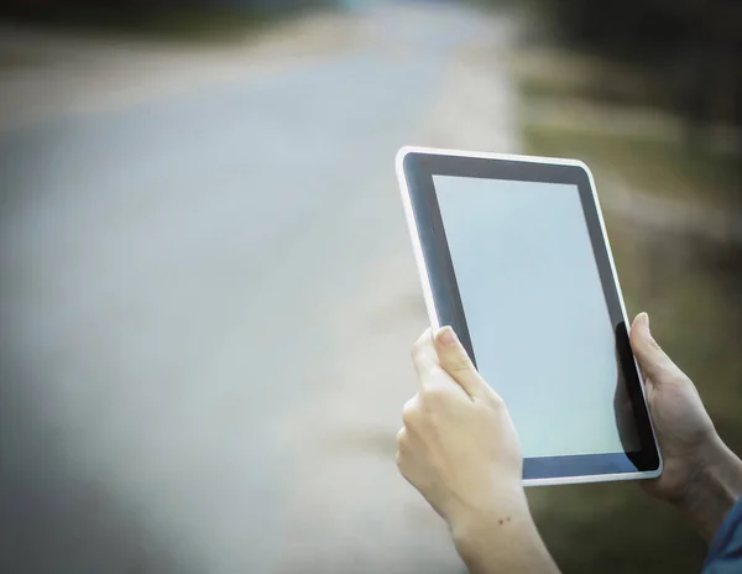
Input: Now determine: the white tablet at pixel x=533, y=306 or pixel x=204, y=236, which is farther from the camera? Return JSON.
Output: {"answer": "pixel x=204, y=236"}
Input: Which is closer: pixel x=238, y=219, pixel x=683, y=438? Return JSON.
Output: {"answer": "pixel x=683, y=438"}
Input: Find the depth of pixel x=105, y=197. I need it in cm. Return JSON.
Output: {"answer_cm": 105.2}
